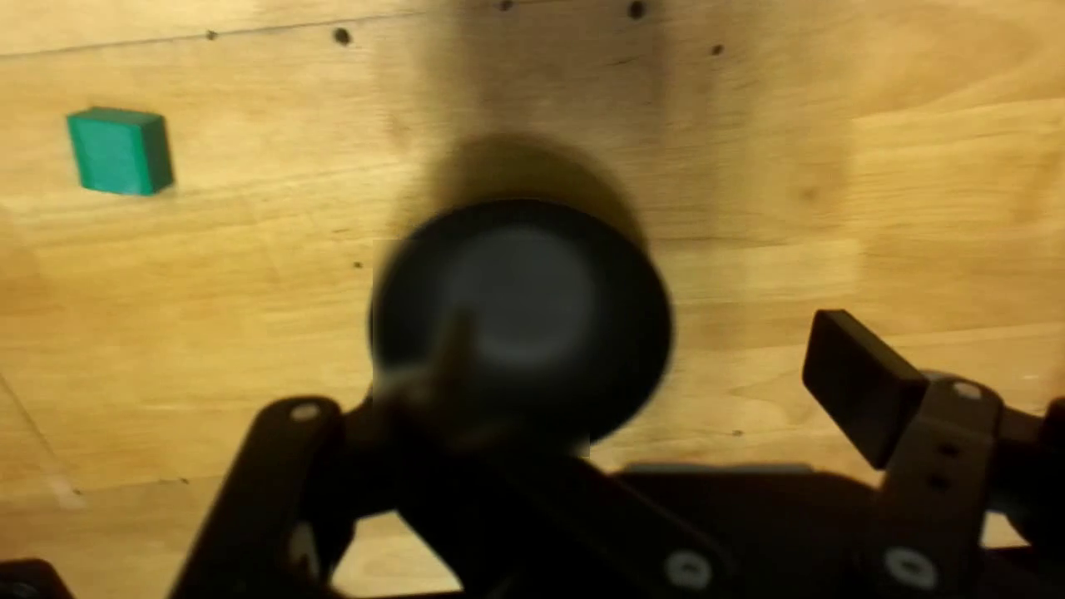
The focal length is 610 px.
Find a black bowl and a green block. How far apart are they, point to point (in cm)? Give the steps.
Black bowl: at (523, 287), depth ≈ 36.2 cm
Green block: at (120, 154), depth ≈ 33.0 cm
Difference across the image ≈ 22.8 cm
Depth difference = 36.2 - 33.0 = 3.2 cm
Total distance = √(difference across the image² + depth difference²) = √(22.8² + 3.2²) = 23.0 cm
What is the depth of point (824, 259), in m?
0.37
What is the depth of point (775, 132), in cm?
33.7
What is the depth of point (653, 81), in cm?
32.7
